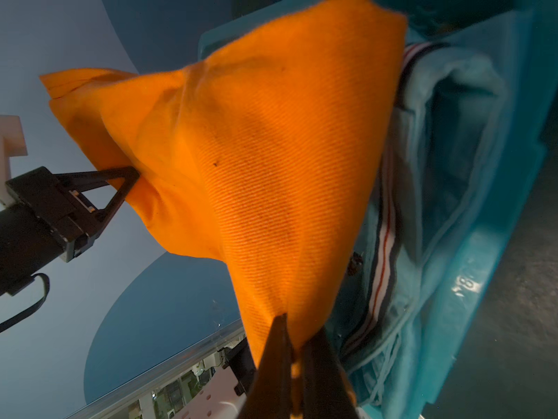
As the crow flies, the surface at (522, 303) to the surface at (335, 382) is 19.2 cm.
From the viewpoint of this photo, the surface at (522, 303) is 16.6 cm away.
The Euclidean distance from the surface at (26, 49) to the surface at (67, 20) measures 6.4 cm.
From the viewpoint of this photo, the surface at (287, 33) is 7.5 cm away.
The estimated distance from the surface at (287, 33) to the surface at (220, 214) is 6.2 cm.
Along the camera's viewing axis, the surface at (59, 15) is 32.0 cm out.
